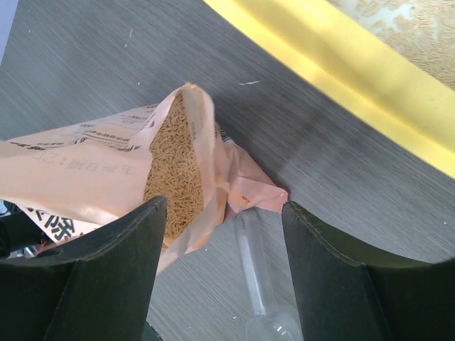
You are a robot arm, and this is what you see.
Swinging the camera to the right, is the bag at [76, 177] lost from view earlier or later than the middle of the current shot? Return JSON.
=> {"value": "earlier"}
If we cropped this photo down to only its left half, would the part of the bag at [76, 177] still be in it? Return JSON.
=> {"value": "yes"}
